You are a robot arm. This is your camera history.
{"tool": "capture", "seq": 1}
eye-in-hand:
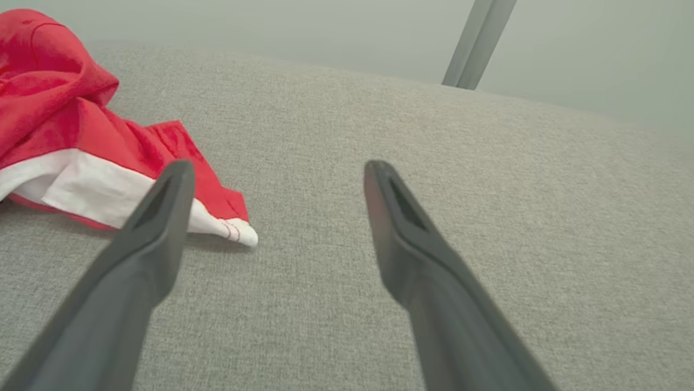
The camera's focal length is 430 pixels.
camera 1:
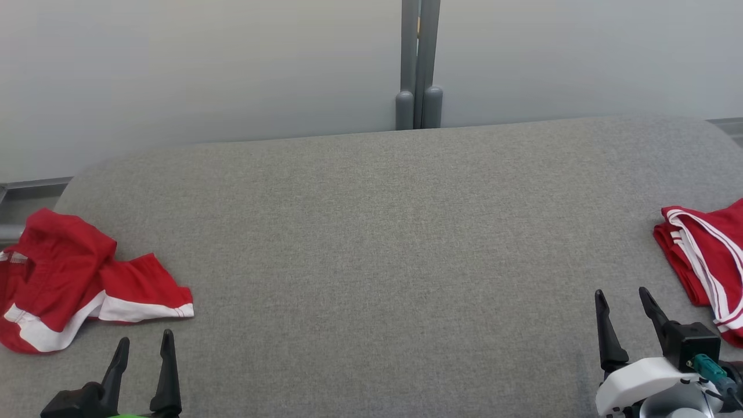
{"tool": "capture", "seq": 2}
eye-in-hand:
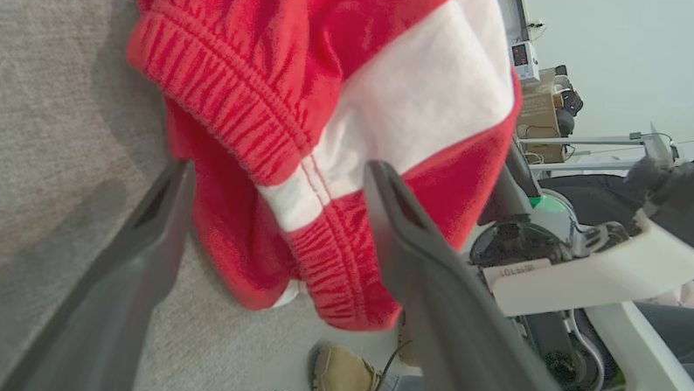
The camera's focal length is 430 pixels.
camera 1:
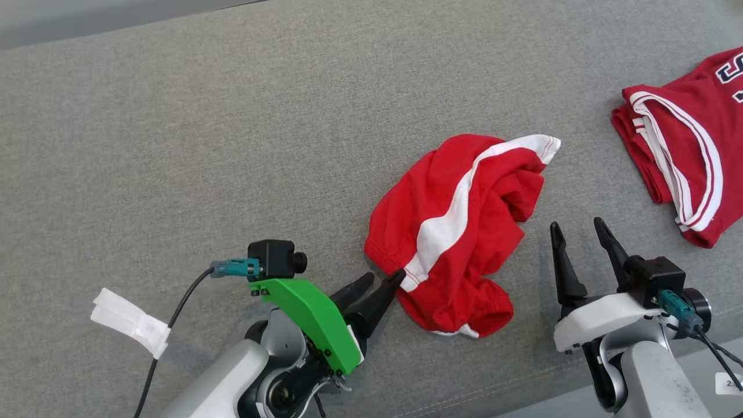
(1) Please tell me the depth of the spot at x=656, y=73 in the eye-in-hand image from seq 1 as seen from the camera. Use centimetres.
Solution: 88.6 centimetres.
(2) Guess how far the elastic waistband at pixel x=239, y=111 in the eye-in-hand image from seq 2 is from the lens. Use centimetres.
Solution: 9.8 centimetres.
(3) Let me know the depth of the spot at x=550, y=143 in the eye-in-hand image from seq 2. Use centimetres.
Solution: 303.5 centimetres.
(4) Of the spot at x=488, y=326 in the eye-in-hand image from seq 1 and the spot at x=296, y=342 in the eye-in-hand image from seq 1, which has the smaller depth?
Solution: The spot at x=488, y=326 in the eye-in-hand image from seq 1.
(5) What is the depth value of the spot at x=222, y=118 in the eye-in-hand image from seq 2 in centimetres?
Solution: 9.7 centimetres.
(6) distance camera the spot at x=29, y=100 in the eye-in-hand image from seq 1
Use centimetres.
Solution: 19.1 centimetres.
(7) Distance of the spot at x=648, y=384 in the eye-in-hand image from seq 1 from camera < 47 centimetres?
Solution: Yes.
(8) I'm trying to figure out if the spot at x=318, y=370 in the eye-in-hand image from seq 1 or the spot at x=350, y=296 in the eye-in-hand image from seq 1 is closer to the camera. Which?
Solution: The spot at x=318, y=370 in the eye-in-hand image from seq 1.
